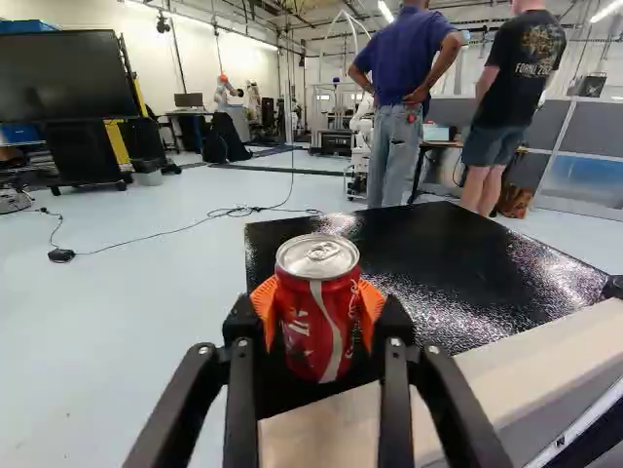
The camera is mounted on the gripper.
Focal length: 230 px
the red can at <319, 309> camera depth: 0.5 ft.
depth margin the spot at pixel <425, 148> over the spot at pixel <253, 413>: 8.8 ft.
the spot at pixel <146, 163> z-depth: 11.0 ft.
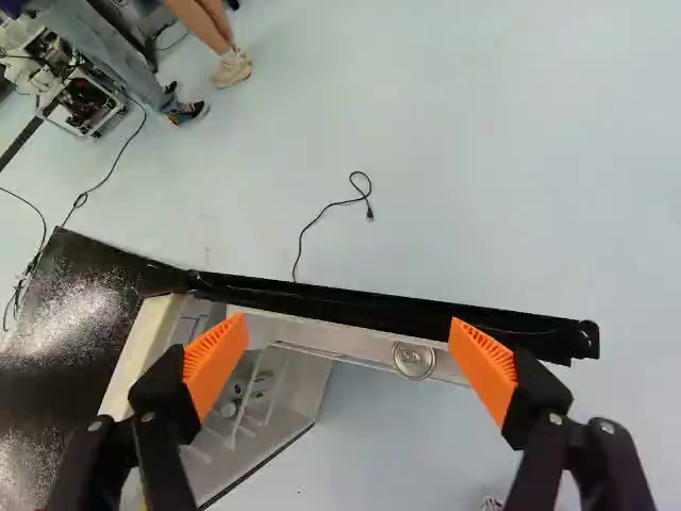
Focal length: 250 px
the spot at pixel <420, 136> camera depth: 4.1 ft.
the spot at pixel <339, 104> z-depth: 4.8 ft.
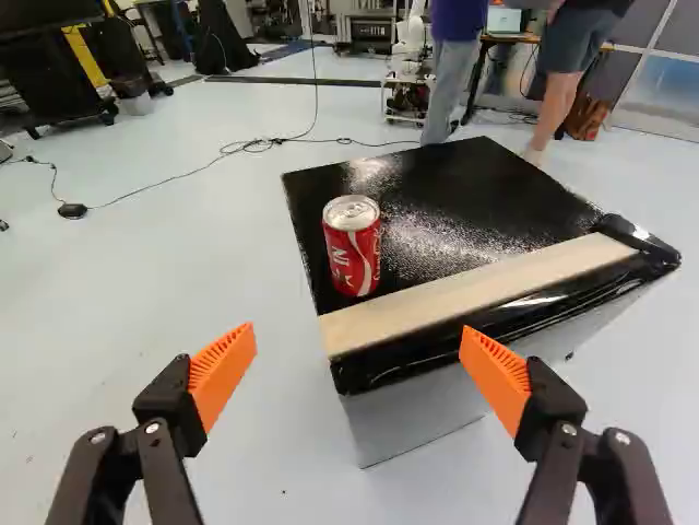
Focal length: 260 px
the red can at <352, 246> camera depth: 0.9 ft.
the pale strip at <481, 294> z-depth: 1.0 ft.
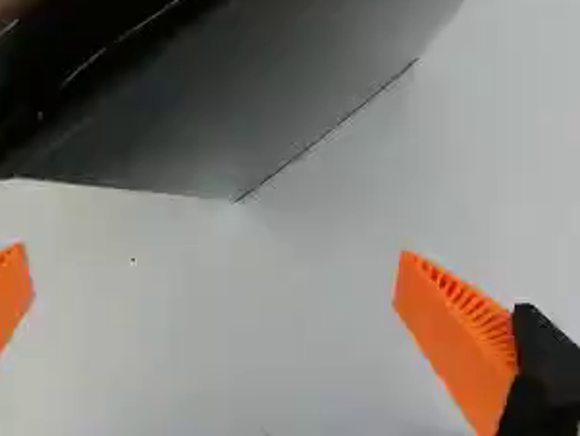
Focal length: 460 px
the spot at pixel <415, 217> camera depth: 3.1 ft.
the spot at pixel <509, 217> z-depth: 3.1 ft.
